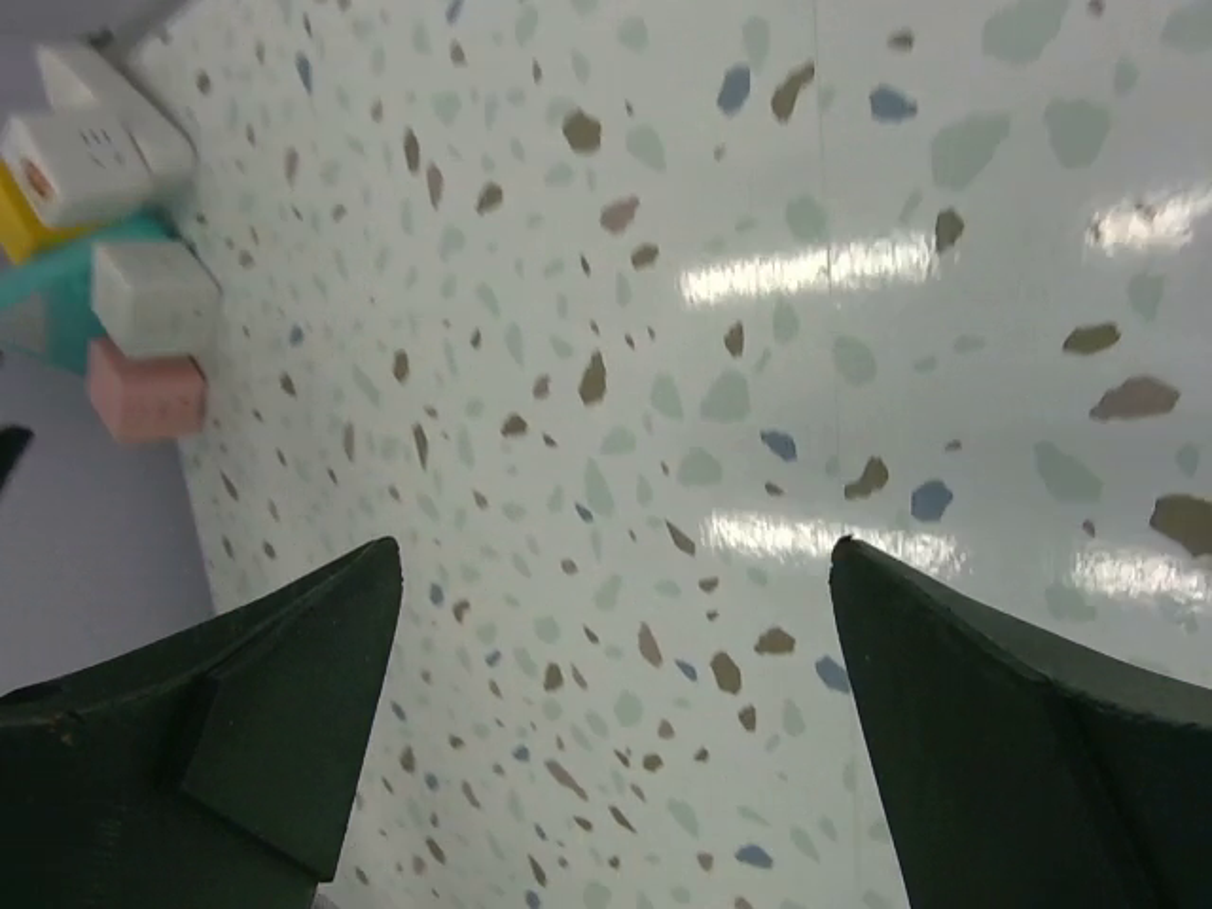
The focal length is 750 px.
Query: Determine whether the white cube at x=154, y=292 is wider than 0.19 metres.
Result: no
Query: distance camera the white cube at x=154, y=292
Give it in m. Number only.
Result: 0.494
